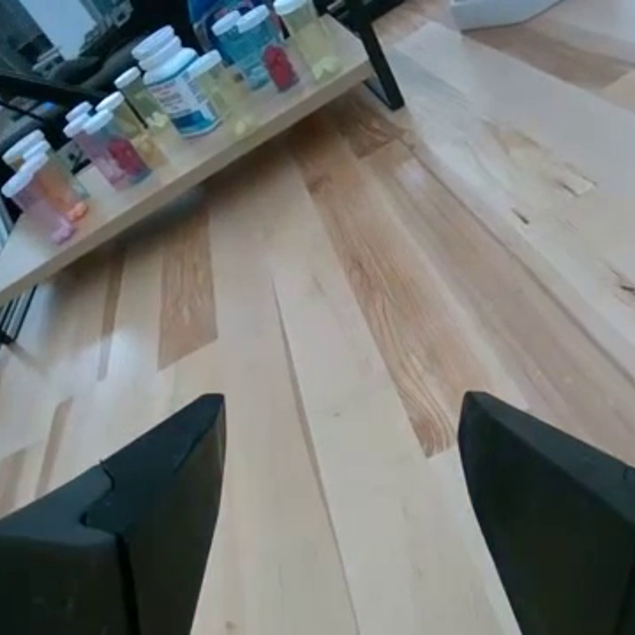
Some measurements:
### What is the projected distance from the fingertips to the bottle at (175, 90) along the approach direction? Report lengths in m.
0.416m

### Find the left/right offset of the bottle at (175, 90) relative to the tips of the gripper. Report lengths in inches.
4.3in to the left

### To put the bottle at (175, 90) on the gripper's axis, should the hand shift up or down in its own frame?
up

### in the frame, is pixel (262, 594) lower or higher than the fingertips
lower

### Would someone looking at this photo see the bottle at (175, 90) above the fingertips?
yes

